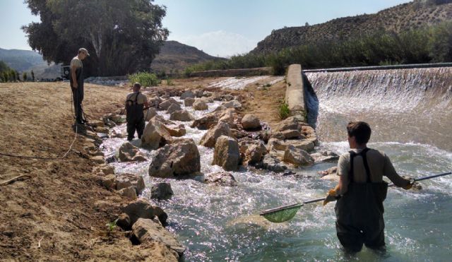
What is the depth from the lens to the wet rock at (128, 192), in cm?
577.0
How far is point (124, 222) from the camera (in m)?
4.746
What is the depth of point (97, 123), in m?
10.492
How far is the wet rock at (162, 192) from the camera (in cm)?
613.3
